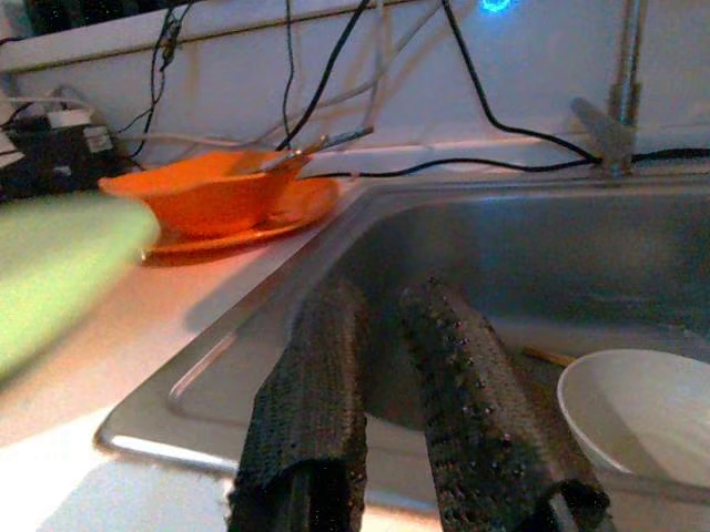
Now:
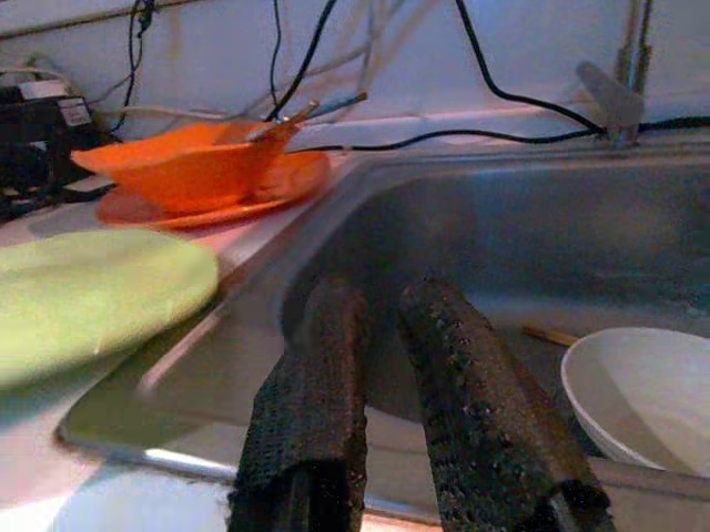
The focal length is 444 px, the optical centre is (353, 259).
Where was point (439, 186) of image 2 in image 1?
[442, 213]
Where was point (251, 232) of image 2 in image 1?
[264, 256]
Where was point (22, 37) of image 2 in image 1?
[52, 69]
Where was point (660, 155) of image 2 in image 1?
[652, 185]
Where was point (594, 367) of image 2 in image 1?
[589, 387]
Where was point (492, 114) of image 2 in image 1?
[492, 144]
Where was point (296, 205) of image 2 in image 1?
[307, 230]
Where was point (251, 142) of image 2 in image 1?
[265, 172]
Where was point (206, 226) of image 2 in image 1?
[223, 249]
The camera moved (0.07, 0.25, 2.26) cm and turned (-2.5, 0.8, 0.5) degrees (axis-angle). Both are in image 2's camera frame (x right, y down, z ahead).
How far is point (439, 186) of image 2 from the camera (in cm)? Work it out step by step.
Same point in image 1: (442, 213)
Lens distortion: small
With the camera's turn undone = (442, 213) rotated by (2.5, -0.8, -0.5) degrees = (436, 193)
Parallax in y = 193 − 186 = 7 px, too small to triangulate
Depth ≈ 44.1 cm
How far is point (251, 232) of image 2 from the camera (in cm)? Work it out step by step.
Same point in image 1: (264, 256)
Lens distortion: small
With the camera's turn undone = (264, 256) rotated by (2.5, -0.8, -0.5) degrees = (257, 237)
Parallax in x = 257 − 251 = 6 px, too small to triangulate
Depth ≈ 34.3 cm
